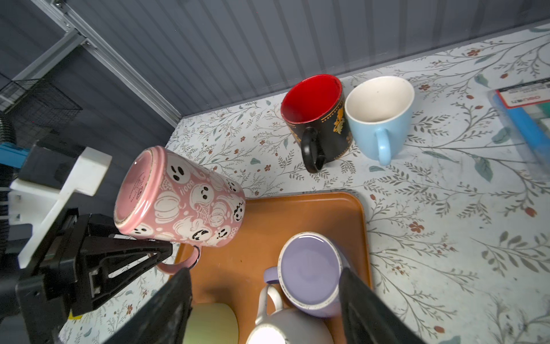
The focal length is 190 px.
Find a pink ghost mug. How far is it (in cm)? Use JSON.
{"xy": [181, 199], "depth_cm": 17.8}
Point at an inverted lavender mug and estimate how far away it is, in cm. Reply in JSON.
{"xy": [309, 268], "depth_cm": 21.3}
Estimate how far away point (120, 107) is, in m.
0.704
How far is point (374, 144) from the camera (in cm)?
27.7
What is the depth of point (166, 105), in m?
0.819
